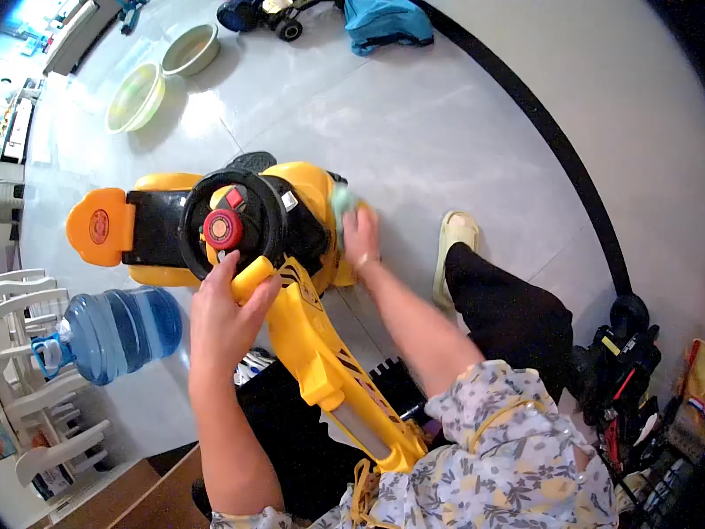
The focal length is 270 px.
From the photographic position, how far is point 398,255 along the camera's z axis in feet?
2.252

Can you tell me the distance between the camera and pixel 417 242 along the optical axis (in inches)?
26.70

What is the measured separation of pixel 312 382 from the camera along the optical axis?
9.54 inches

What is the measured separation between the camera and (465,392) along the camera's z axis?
23.9 cm

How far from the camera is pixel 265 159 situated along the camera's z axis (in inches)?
25.54

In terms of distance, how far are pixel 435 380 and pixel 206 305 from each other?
273 mm

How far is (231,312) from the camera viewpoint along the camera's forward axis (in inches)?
8.98

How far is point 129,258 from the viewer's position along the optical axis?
481 mm

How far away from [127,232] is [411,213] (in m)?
0.712

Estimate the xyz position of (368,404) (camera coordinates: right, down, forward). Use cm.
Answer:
(2.0, 14.9, 26.3)

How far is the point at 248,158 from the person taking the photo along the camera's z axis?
2.107ft

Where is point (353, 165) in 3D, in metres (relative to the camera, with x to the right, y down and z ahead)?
(0.004, -0.265, 0.695)

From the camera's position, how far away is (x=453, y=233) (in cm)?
61.8

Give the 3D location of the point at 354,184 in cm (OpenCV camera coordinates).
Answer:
(0.6, -21.3, 69.7)
